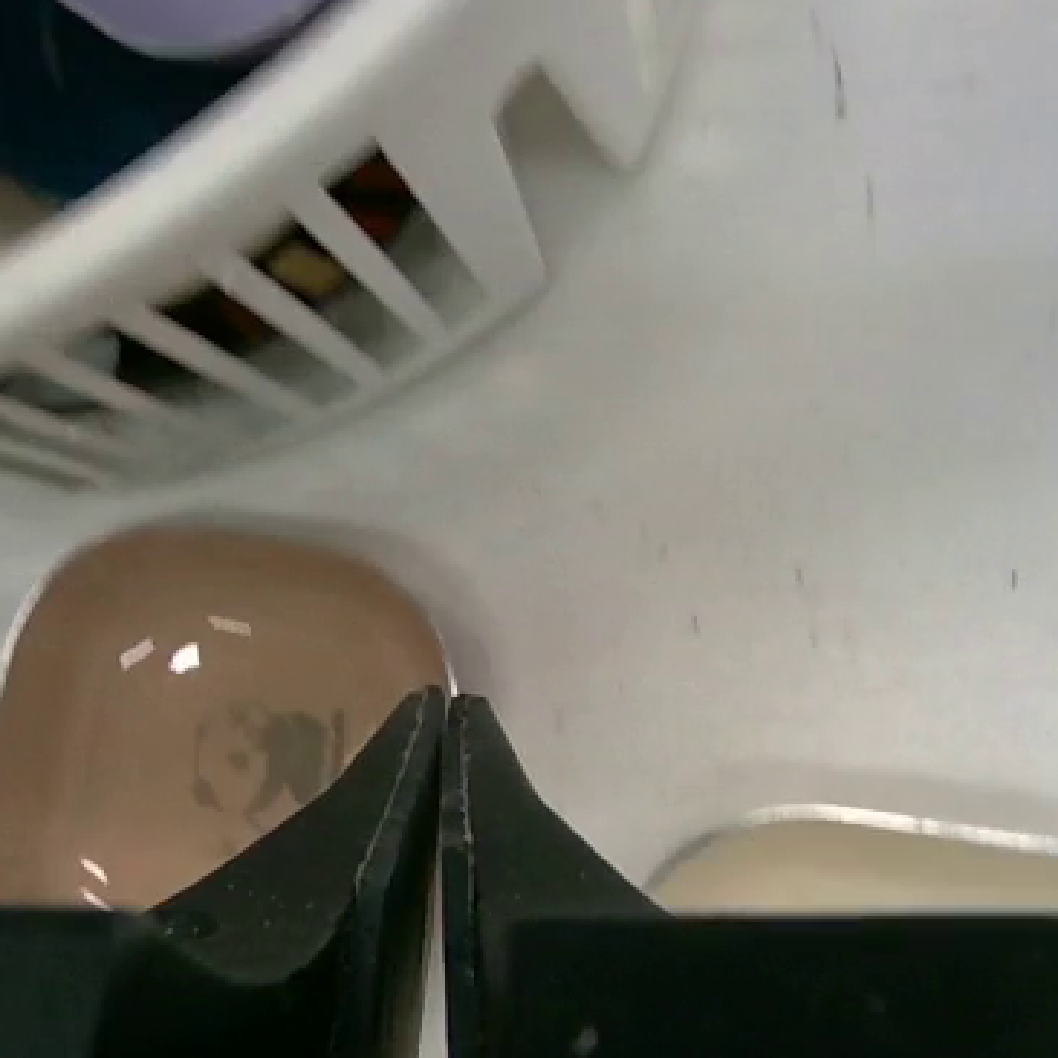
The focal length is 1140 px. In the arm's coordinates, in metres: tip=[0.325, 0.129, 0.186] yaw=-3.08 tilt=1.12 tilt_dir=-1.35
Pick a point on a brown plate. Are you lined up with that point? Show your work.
Brown plate: at (198, 674)
Where the gripper would land if it went straight down: (664, 783)
Offset right in the picture: about -0.143 m
Offset up in the picture: about 0.034 m
Picture right, in the arm's axes = (cos(yaw), sin(yaw)) = (cos(-3.08), sin(-3.08)) = (-0.998, -0.062)
Picture up, in the arm's axes = (-sin(yaw), cos(yaw)) = (0.062, -0.998)
Move = offset right * picture right + offset up * picture up = -0.143 * (-0.998, -0.062) + 0.034 * (0.062, -0.998) = (0.145, -0.025) m
Target = tip + move = (0.325, 0.129) + (0.145, -0.025) = (0.470, 0.104) m
Distance to move = sqrt(0.145^2 + (-0.025)^2) = 0.147 m
Lined up (within 0.02 m)? 0.147 >= 0.02, so no
